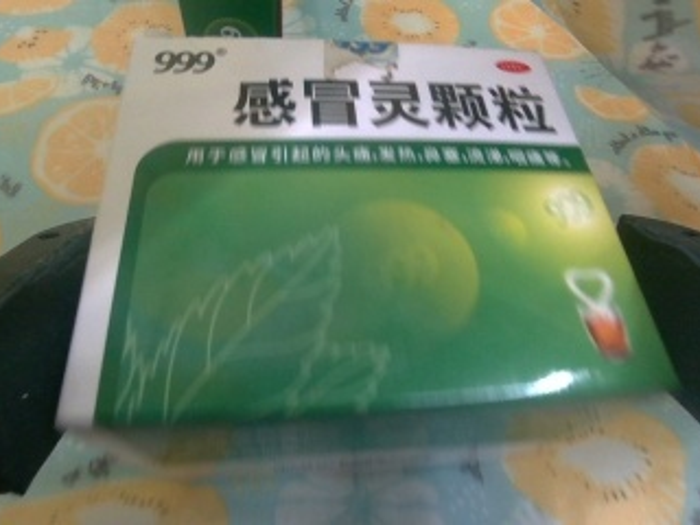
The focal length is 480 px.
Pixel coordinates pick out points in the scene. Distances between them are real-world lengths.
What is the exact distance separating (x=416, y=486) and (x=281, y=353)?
0.08 m

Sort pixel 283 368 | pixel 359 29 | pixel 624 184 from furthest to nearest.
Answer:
pixel 359 29, pixel 624 184, pixel 283 368

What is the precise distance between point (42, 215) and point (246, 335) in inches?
5.09

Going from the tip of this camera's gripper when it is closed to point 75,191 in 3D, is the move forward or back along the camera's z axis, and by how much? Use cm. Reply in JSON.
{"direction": "forward", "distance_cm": 5.1}

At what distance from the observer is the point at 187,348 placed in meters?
0.06

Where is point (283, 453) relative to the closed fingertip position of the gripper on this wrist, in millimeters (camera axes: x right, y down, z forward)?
(-20, 55, 16)

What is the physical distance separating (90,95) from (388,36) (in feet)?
0.41

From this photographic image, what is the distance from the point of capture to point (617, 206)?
18.2 centimetres

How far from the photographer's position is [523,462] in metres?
0.13

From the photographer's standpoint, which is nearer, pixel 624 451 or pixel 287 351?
pixel 287 351

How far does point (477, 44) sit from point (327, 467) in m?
0.19

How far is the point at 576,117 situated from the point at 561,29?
59 millimetres

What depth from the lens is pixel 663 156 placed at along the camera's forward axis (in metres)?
0.20

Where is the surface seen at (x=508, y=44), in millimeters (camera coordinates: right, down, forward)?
(73, -100, 219)

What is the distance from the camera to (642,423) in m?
0.14

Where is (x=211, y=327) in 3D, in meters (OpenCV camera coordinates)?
(-0.018, 0.008, 0.062)

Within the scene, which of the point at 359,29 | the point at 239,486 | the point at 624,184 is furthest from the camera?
the point at 359,29

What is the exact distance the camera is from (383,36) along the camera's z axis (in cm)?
21.1

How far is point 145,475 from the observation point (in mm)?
118

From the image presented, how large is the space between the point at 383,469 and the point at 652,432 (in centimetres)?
7.8

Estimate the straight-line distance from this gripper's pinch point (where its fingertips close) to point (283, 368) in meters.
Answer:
0.05

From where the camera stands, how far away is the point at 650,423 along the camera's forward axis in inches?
5.35

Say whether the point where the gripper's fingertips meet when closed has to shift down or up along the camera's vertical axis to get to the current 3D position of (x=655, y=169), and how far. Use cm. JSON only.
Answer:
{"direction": "up", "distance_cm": 3.3}

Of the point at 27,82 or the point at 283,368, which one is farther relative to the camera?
the point at 27,82

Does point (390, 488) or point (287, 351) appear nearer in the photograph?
point (287, 351)

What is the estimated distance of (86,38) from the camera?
0.613 ft

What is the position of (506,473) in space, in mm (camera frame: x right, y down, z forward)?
(41, 56, 126)
